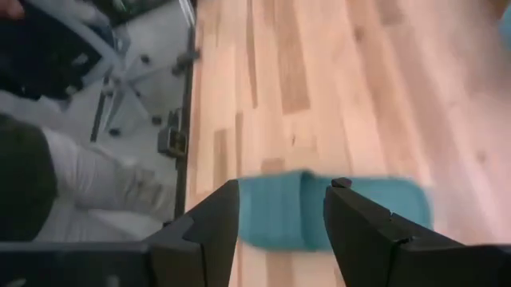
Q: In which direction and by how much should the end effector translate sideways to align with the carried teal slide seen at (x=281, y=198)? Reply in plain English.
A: It's 2.1cm right.
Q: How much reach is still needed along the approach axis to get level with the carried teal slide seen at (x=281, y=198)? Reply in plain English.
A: It's 17.9cm.
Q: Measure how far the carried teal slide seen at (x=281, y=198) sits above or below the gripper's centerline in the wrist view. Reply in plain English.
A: I'd say 11.8cm down.
